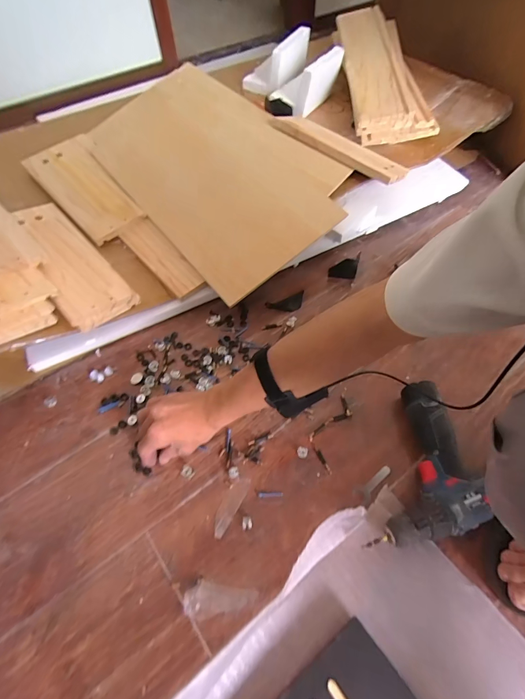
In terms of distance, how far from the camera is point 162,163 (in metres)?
0.75

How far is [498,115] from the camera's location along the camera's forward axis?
78.9 centimetres

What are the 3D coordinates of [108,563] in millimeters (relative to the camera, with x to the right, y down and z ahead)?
(-197, 275, 446)

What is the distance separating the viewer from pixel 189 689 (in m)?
0.35

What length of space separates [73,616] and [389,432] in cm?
47.8

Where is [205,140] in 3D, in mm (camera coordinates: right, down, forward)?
(-126, -464, 770)

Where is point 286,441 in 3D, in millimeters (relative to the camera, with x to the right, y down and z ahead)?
(36, 139, 528)

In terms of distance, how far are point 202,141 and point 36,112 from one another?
671 mm

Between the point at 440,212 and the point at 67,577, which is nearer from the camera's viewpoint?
the point at 67,577

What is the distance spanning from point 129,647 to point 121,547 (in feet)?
0.34

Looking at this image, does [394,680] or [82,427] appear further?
[82,427]

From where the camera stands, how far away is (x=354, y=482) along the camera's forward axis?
1.612 ft

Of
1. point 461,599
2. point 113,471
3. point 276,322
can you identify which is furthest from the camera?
point 276,322

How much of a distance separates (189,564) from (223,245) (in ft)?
1.72

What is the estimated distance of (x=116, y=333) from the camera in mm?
627

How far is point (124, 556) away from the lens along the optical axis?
450mm

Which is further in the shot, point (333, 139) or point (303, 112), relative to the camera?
point (303, 112)

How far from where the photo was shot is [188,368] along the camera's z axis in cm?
60.1

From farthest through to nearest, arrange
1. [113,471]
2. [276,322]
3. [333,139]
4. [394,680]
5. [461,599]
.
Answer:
1. [333,139]
2. [276,322]
3. [113,471]
4. [461,599]
5. [394,680]

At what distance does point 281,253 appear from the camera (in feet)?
2.13

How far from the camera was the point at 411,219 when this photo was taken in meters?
0.78

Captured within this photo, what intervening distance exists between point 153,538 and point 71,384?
0.29m

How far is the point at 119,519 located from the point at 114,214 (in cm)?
54.6
